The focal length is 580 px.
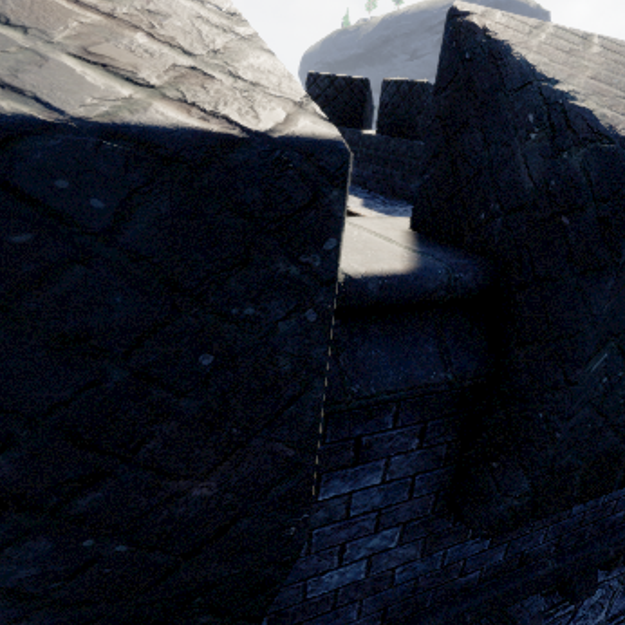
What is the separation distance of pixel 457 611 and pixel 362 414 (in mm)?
1802

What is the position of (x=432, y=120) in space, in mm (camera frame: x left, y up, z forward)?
(-566, 878, 2879)

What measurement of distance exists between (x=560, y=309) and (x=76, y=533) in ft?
6.24

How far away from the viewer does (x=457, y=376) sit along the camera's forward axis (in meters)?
2.47

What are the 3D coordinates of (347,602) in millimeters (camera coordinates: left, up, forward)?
(-183, -1506, 2805)

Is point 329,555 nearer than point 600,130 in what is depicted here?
No

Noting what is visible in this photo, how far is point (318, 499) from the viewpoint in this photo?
95.7 inches

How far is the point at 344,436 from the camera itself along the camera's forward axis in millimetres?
2375

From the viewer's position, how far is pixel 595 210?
2167mm

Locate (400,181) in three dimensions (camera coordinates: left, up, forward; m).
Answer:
(-1.62, 2.33, 11.15)

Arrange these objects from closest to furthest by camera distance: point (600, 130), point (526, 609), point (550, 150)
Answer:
point (600, 130) < point (550, 150) < point (526, 609)

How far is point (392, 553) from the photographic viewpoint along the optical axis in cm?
285

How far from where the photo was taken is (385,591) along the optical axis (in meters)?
2.94

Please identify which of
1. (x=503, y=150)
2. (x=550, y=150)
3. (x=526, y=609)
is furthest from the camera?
(x=526, y=609)

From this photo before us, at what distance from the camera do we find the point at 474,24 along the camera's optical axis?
8.71 feet

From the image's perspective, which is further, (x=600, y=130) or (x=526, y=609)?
(x=526, y=609)

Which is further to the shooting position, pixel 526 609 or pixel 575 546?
pixel 526 609

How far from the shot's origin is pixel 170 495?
1396 millimetres

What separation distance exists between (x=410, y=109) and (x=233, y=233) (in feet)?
35.1

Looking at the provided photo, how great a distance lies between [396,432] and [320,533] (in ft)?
1.89

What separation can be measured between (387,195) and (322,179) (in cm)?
1044

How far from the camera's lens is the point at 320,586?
8.69 feet

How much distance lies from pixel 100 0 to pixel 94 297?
779 mm
